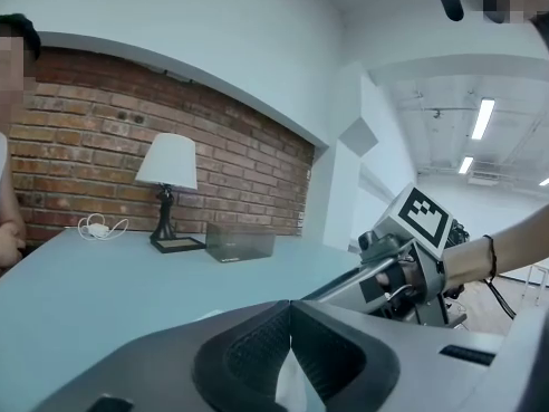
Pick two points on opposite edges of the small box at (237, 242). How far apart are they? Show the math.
True size ≈ 22.2 cm
Edge pixels: (205, 242), (273, 242)
Size in pixels = 273 − 205 = 68 px
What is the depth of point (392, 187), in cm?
251.2
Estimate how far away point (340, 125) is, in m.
1.067
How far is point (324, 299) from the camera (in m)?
0.139
